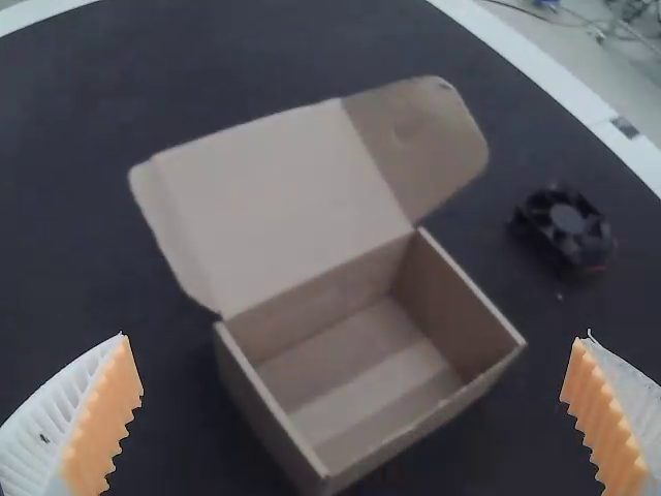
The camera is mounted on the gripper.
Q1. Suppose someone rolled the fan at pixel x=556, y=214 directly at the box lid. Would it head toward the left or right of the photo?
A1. left

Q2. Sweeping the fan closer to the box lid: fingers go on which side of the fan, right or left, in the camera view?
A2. right

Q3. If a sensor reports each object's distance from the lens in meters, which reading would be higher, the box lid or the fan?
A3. the fan

